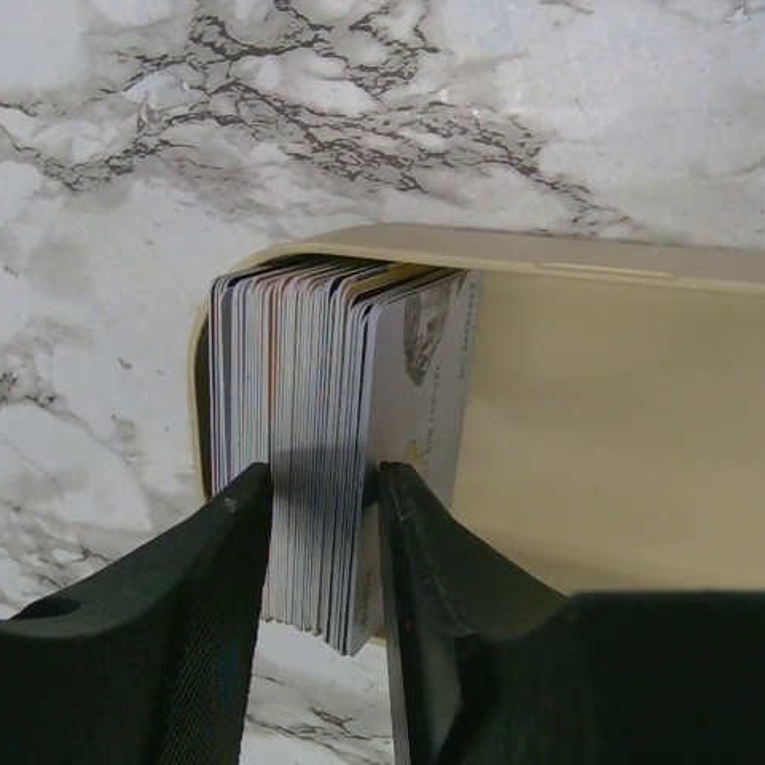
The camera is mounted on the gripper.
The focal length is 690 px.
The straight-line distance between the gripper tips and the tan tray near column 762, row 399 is 10.6 centimetres.
